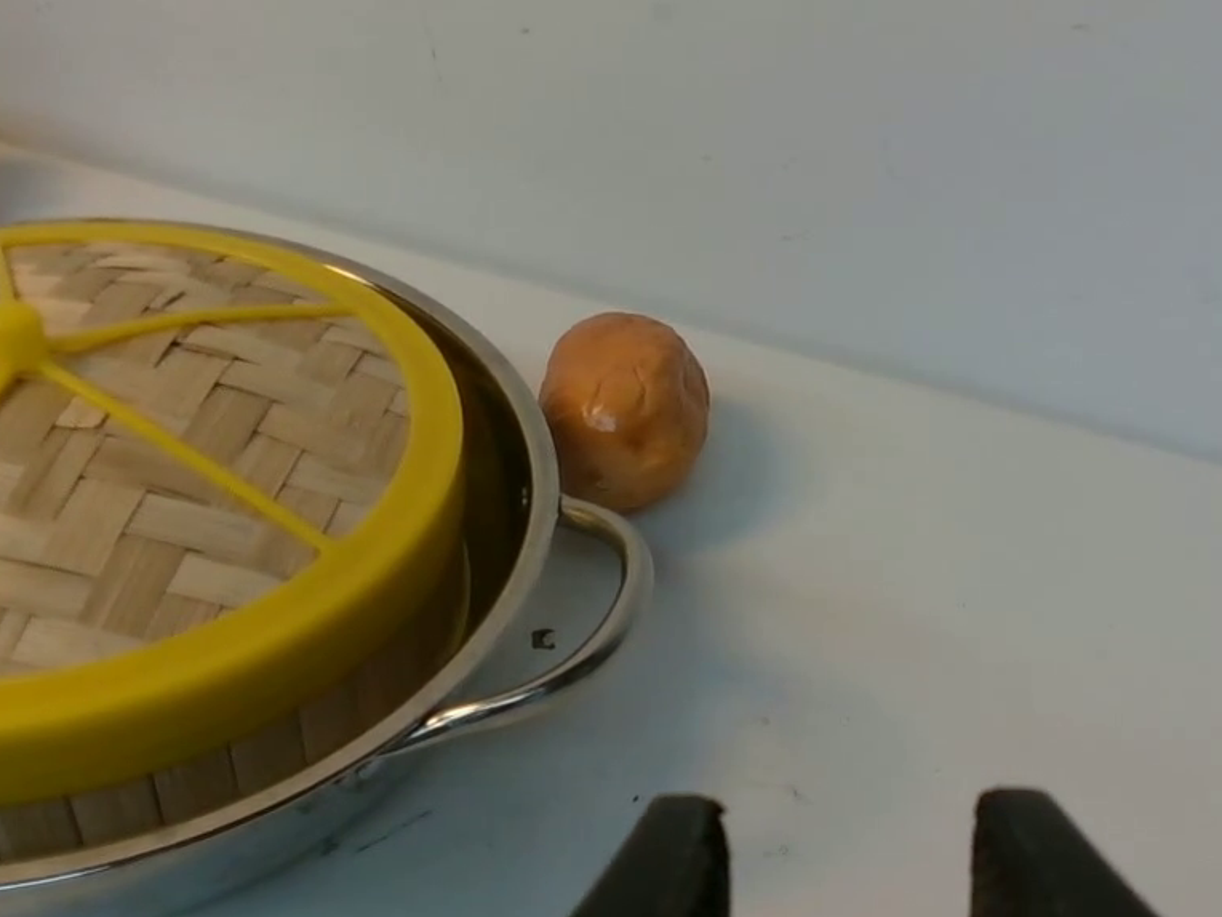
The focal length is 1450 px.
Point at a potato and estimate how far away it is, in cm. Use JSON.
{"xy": [622, 386], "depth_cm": 49.8}
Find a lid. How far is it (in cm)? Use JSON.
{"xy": [96, 413], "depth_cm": 37.5}
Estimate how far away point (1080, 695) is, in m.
0.50
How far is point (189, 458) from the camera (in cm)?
37.4
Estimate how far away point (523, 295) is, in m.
0.63
